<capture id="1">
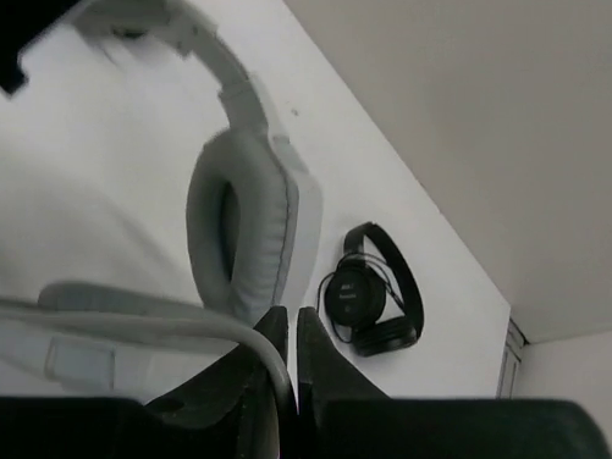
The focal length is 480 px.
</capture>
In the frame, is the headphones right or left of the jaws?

Right

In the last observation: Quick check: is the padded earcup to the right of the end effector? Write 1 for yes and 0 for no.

0

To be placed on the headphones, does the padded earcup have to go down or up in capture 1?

Down

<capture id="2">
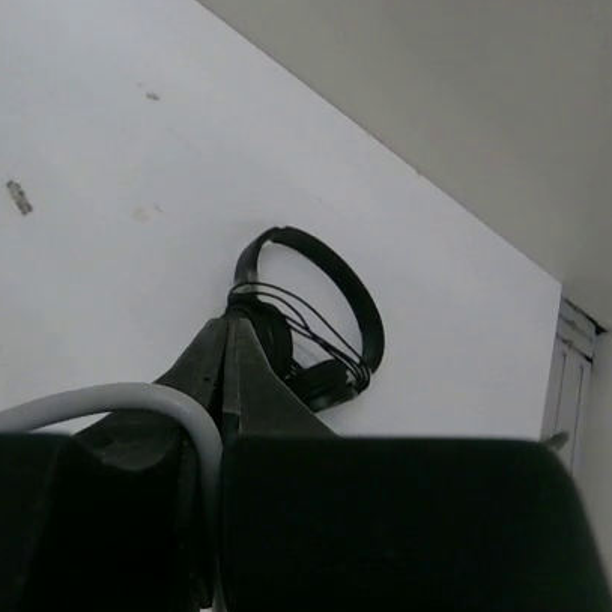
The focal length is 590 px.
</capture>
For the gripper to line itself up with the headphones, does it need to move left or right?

Right

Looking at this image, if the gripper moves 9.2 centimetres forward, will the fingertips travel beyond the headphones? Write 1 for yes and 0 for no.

0

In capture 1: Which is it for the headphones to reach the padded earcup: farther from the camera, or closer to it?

Closer

